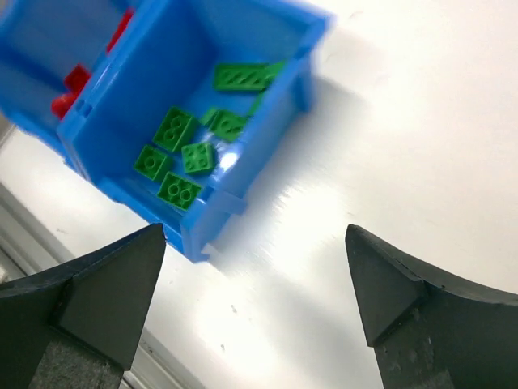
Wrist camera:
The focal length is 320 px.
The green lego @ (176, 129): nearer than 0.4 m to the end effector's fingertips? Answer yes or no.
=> yes
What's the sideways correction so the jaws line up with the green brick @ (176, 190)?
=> 0.10 m to the left
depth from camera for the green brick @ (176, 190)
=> 0.36 m
